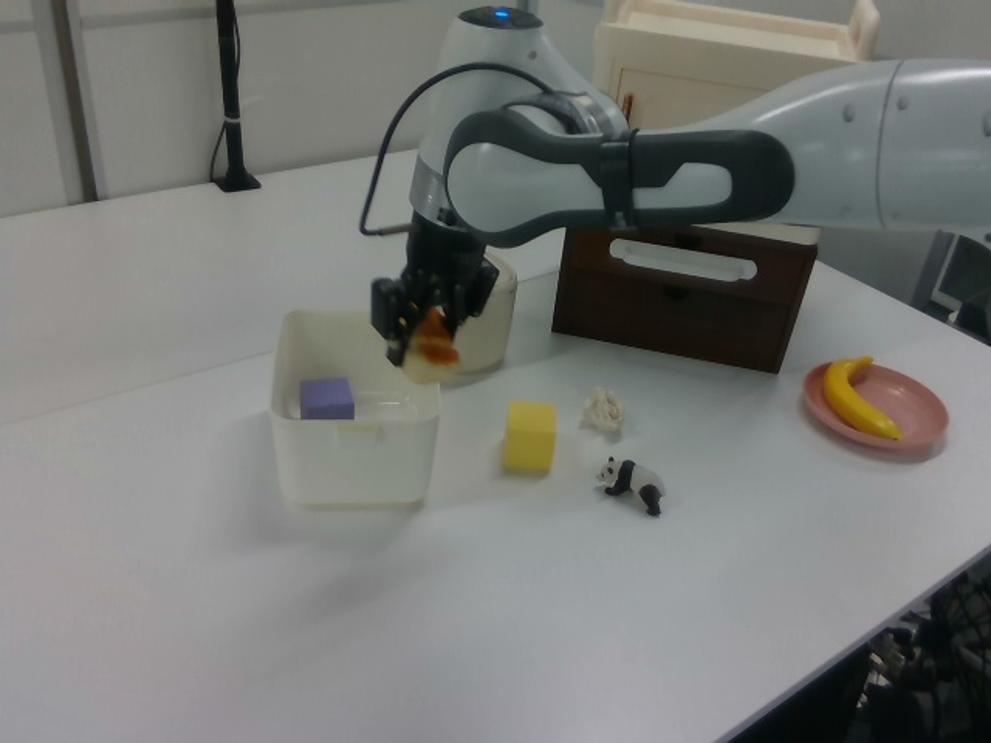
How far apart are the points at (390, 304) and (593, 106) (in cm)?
26.5
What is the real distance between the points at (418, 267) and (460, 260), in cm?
4.1
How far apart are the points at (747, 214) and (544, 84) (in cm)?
21.6
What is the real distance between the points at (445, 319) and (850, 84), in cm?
48.2
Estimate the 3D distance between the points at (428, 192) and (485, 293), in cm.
16.5
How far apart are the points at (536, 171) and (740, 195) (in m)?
0.142
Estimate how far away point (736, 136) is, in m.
0.608
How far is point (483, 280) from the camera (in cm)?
94.7
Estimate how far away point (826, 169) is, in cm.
60.7
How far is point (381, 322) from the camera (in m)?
0.912
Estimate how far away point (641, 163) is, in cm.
63.3
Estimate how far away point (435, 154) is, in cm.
80.3
